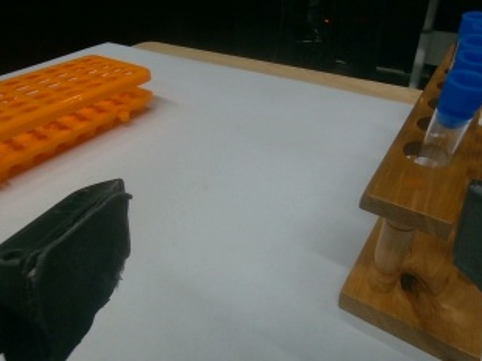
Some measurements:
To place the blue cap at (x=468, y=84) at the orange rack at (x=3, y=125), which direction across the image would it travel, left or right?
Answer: Left
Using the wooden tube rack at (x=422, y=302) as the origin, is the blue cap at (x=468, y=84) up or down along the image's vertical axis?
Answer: Up
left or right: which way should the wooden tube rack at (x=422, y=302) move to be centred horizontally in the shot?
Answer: Left
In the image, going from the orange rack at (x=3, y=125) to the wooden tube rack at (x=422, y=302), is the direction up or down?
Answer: Down
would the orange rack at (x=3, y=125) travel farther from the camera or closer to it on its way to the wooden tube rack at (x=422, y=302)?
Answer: Closer
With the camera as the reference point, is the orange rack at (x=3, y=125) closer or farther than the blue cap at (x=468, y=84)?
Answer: Farther
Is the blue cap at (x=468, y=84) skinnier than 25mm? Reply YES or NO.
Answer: YES
